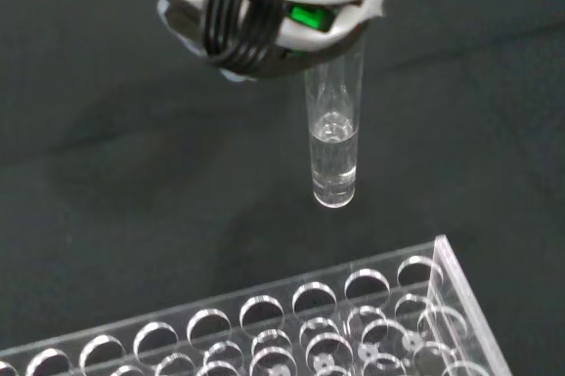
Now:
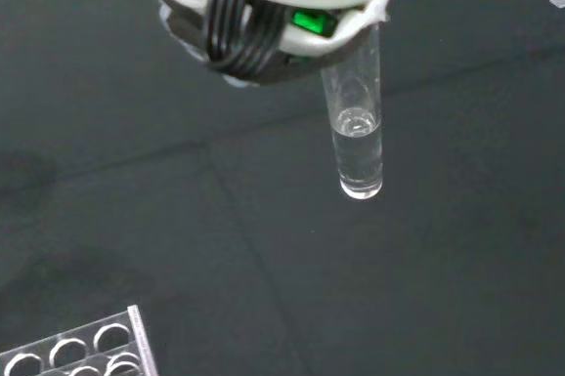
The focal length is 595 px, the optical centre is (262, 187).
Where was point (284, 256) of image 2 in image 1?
out of view
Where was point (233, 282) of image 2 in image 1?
[522, 222]
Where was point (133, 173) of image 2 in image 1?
[377, 88]
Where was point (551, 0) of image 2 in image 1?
out of view
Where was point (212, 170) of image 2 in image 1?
[475, 86]
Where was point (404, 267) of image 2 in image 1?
out of view
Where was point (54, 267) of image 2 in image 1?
[298, 189]
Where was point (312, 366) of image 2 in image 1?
out of view
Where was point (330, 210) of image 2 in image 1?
out of view
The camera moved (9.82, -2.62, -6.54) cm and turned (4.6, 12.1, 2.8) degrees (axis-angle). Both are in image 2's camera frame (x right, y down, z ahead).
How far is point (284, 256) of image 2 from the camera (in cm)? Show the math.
Match in image 1: out of view, so can't triangulate
Estimated depth ≈ 45.3 cm
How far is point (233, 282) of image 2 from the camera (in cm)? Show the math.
Match in image 1: (522, 222)
Lens distortion: small
Corrected for the turn = (522, 222) rotated by (-4.6, -12.1, -2.8) degrees = (387, 257)
Disparity in x = 387 − 233 = 154 px
Pixels from centre = 387 − 262 = 125 px
Depth = (focal length × move right − pixels from centre × move ahead) ÷ disparity = (595 × 9.82 − 125 × (-6.54)) ÷ 154 = (5842.9 − (-817.5)) ÷ 154 = 6660.4 ÷ 154 = 43.2 cm
